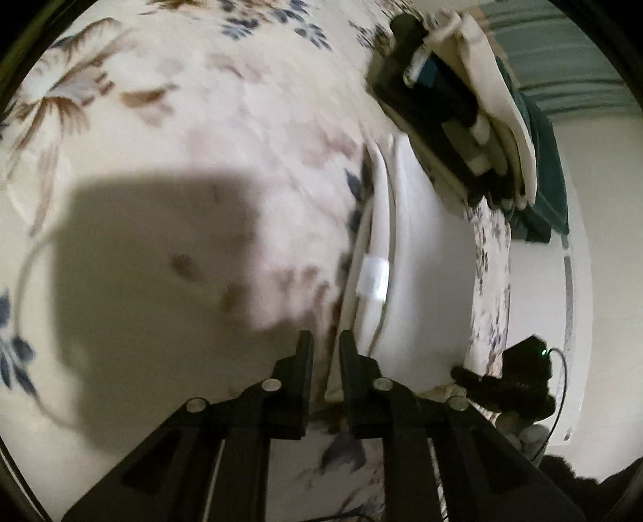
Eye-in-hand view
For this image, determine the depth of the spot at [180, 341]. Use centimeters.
11.1 cm
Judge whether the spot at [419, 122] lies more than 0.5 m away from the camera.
No
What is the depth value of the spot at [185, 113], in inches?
4.4 in
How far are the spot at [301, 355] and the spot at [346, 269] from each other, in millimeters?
106 mm
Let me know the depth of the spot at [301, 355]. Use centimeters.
10.3 cm
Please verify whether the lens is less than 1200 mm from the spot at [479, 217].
Yes
